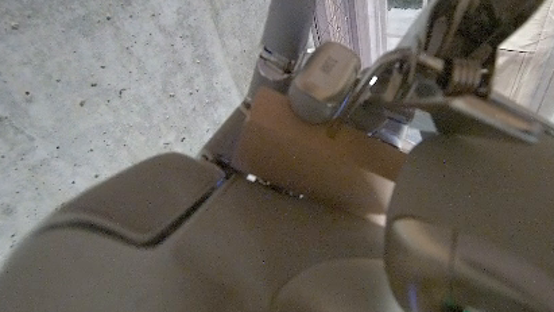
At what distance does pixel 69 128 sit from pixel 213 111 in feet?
0.904

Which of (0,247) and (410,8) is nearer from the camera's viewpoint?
(0,247)

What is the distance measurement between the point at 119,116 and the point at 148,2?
0.600ft

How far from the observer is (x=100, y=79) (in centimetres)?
51.7

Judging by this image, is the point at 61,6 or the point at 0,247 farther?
the point at 0,247

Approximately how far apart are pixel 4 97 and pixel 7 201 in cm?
13.1

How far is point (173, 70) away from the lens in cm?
60.9

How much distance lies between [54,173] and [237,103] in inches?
14.93

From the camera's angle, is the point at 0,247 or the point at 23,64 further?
the point at 0,247

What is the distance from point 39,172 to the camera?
0.502 metres

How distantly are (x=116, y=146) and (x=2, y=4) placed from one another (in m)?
0.228

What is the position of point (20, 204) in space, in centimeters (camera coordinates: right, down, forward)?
(-34.3, 5.8, 49.8)

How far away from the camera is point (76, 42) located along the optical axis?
476mm

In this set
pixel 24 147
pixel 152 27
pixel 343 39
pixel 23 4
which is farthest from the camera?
pixel 343 39

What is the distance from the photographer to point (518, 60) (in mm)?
469

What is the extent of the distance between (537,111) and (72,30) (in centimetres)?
76.1

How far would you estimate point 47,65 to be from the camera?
46.1cm

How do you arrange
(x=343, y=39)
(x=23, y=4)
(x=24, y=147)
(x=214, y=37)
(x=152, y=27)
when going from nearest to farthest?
(x=23, y=4), (x=24, y=147), (x=152, y=27), (x=214, y=37), (x=343, y=39)

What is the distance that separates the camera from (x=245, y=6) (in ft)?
2.283

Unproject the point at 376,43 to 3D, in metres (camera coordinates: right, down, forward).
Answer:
(0.241, -0.250, 0.677)

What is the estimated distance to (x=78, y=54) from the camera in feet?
1.586

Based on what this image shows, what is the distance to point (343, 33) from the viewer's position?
70.8cm

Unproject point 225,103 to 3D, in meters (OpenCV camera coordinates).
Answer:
(-0.115, -0.118, 0.748)
